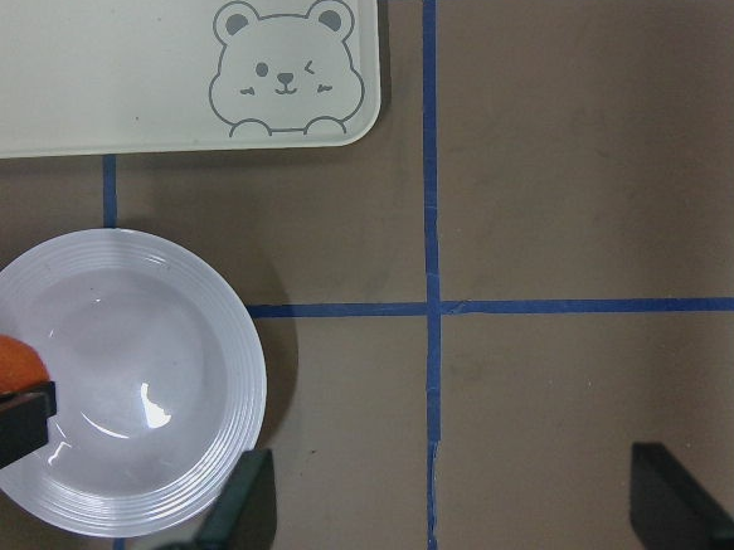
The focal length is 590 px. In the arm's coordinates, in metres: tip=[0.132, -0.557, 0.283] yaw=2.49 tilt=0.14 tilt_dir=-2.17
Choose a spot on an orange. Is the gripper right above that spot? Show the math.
Orange: at (23, 370)
Where the gripper would land: (426, 336)
Error right in the picture ≈ -0.223 m
Error up in the picture ≈ 0.001 m
Picture right, in the arm's axes = (cos(yaw), sin(yaw)) = (cos(2.49), sin(2.49)) = (-0.795, 0.606)
Picture up, in the arm's axes = (-sin(yaw), cos(yaw)) = (-0.606, -0.795)
Move = error right × picture right + error up × picture up = -0.223 × (-0.795, 0.606) + 0.001 × (-0.606, -0.795) = (0.177, -0.136) m
New position = tip + move = (0.132, -0.557) + (0.177, -0.136) = (0.309, -0.693) m
Distance to move = √(0.177² + (-0.136)²) = 0.223 m
Lined up (within 0.02 m)? 0.223 ≥ 0.02, so no
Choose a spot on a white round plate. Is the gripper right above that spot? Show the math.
White round plate: at (144, 336)
Where the gripper would land: (426, 336)
Error right in the picture ≈ -0.213 m
Error up in the picture ≈ 0.005 m
Picture right, in the arm's axes = (cos(yaw), sin(yaw)) = (cos(2.49), sin(2.49)) = (-0.795, 0.606)
Picture up, in the arm's axes = (-sin(yaw), cos(yaw)) = (-0.606, -0.795)
Move = error right × picture right + error up × picture up = -0.213 × (-0.795, 0.606) + 0.005 × (-0.606, -0.795) = (0.166, -0.133) m
New position = tip + move = (0.132, -0.557) + (0.166, -0.133) = (0.298, -0.690) m
Distance to move = √(0.166² + (-0.133)²) = 0.213 m
Lined up (within 0.02 m)? 0.213 ≥ 0.02, so no
